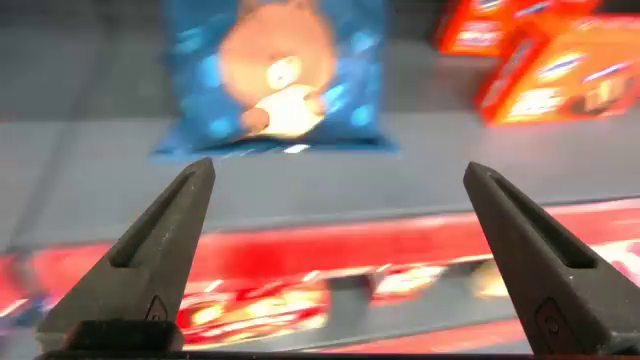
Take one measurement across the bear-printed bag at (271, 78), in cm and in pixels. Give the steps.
Physical size ≈ 17.0 cm
Edges: (171, 78), (382, 78)
Size in pixels = 382 - 171 = 211 px
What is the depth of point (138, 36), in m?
0.383
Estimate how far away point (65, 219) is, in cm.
22.6
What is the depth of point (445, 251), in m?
0.275
